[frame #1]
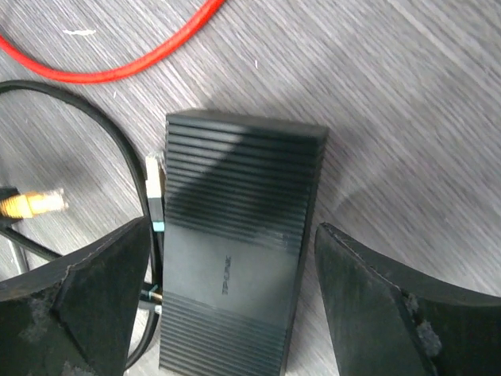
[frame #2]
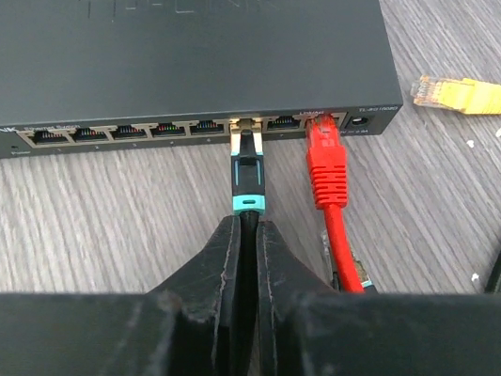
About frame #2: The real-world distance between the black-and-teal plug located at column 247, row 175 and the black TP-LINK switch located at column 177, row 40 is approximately 2.3 inches.
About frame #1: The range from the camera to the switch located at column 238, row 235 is 5.9 inches.
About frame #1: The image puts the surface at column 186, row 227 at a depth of 6.2 inches.
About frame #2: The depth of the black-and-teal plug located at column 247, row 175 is 5.7 inches.
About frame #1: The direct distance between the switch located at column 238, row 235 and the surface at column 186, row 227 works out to 1.0 inches.
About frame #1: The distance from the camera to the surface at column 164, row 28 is 6.8 inches.
